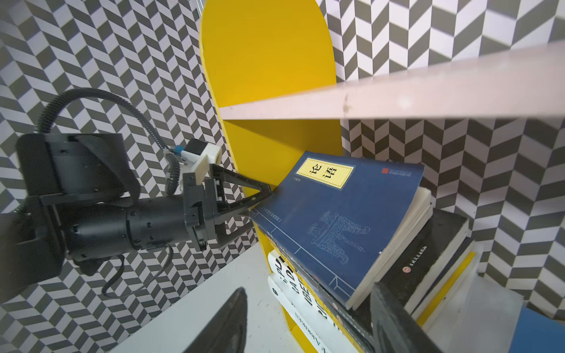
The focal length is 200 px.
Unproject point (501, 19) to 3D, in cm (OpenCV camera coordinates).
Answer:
(24.8, -17.2, 22.7)

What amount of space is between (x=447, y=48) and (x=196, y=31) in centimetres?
55.4

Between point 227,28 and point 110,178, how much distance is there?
18.4 centimetres

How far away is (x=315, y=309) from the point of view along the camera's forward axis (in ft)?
0.741

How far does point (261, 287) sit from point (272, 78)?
476 millimetres

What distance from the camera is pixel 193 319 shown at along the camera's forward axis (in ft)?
1.618

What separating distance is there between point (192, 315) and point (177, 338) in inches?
2.23

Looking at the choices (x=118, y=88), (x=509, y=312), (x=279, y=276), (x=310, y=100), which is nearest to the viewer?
(x=310, y=100)

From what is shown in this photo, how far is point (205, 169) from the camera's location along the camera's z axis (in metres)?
0.268

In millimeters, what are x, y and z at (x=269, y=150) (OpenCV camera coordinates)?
(-22, -36, 262)

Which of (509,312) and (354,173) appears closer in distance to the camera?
(354,173)

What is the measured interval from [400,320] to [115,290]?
2.144 feet

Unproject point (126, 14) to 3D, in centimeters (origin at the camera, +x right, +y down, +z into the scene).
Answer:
(-34.5, -33.4, 42.8)

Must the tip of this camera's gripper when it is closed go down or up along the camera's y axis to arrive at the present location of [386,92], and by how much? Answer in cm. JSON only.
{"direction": "up", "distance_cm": 7.9}

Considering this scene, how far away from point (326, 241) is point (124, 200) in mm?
213

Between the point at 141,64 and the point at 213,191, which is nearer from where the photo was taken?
the point at 213,191

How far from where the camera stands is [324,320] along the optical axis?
215mm

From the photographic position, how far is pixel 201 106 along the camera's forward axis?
558 mm

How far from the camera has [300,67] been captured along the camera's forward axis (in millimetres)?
288

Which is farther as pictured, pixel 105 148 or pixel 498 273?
pixel 498 273

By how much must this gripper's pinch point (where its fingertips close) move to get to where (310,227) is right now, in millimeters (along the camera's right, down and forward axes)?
(24, -5, 106)

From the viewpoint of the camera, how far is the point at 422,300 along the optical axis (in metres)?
0.166

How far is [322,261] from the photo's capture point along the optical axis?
17.2 centimetres

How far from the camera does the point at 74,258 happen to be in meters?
0.191

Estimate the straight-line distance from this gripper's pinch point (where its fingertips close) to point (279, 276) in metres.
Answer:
0.180

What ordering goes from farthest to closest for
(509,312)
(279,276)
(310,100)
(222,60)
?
(509,312), (279,276), (222,60), (310,100)

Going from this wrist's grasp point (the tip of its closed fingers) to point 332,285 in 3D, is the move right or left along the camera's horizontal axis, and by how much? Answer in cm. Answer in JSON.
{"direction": "right", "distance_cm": 3.6}
